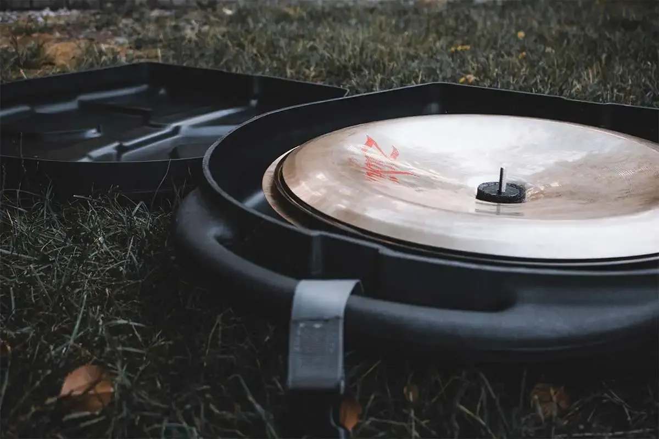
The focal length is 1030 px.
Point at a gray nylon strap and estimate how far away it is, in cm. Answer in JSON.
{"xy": [318, 334], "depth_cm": 82.7}
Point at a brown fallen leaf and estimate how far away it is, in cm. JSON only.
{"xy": [88, 389], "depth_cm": 91.1}
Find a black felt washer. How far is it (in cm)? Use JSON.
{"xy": [503, 197], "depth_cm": 109.7}
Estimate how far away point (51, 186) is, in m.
1.232
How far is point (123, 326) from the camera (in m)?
1.005
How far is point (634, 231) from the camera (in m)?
0.962
